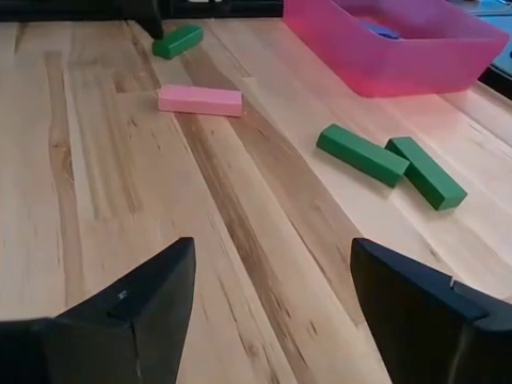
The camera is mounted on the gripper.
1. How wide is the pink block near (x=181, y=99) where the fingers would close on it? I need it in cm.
2.4 centimeters.
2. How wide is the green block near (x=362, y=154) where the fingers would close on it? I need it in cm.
2.5 centimeters.
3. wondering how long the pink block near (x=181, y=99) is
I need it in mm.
74 millimeters.
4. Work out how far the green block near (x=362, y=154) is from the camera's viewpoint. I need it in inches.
11.2 inches.
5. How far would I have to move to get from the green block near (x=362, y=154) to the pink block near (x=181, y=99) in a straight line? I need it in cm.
16.2 centimeters.
